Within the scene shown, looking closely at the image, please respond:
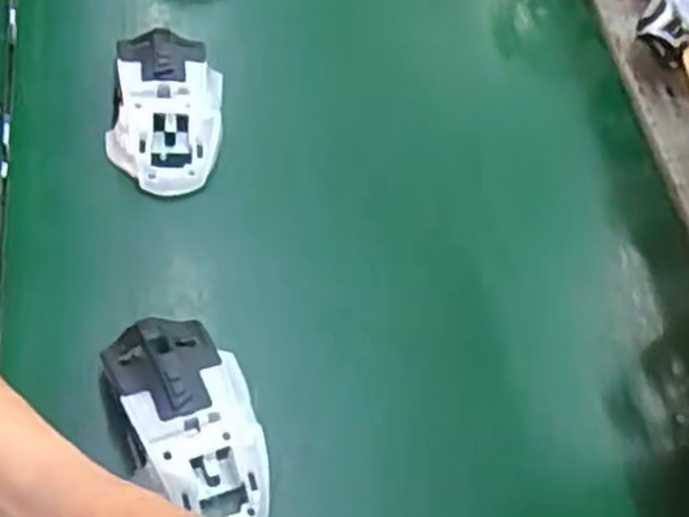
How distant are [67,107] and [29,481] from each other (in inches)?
10.09

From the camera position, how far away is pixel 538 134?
582 millimetres

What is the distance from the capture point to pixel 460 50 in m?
0.611

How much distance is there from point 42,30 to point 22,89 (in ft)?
0.176

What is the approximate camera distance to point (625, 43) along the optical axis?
24.49 inches

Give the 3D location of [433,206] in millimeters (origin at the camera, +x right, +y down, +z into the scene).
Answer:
(51, -31, 531)

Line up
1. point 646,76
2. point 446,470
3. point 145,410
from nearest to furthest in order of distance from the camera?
1. point 145,410
2. point 446,470
3. point 646,76

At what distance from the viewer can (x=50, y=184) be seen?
0.479 meters

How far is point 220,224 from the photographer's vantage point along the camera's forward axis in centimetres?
50.1

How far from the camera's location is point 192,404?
39.4 centimetres

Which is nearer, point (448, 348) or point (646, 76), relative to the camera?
point (448, 348)

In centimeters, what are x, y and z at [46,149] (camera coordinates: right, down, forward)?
(-17.3, -6.4, 48.7)

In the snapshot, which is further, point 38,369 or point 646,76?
point 646,76

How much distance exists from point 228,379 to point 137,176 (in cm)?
14.5

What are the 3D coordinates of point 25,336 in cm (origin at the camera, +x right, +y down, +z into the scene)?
(-17.5, 4.3, 45.8)

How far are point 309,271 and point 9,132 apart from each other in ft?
0.636

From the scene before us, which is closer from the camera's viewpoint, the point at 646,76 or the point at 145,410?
the point at 145,410

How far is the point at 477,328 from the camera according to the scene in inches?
19.36

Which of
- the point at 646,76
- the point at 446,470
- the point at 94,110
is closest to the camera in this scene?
the point at 446,470

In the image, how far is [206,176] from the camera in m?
0.496

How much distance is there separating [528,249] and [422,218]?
6.2cm

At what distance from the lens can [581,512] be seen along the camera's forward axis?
458mm

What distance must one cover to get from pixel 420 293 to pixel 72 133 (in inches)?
8.69
